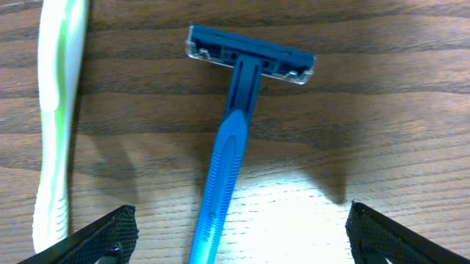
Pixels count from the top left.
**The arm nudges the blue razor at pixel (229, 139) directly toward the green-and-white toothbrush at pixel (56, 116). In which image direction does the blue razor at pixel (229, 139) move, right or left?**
left

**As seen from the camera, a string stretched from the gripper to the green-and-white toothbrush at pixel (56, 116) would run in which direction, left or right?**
left

